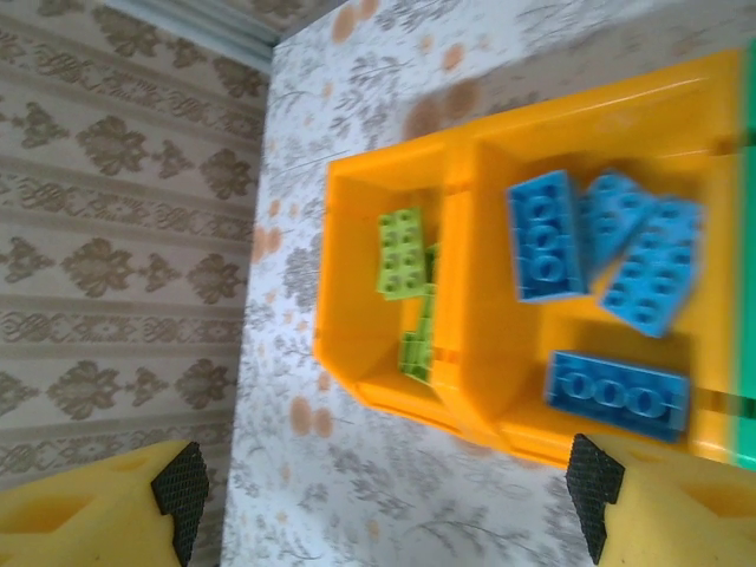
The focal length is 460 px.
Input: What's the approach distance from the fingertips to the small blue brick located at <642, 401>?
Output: Roughly 104 millimetres.
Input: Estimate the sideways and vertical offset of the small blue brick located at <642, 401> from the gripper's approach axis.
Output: Right: 124 millimetres and down: 72 millimetres.
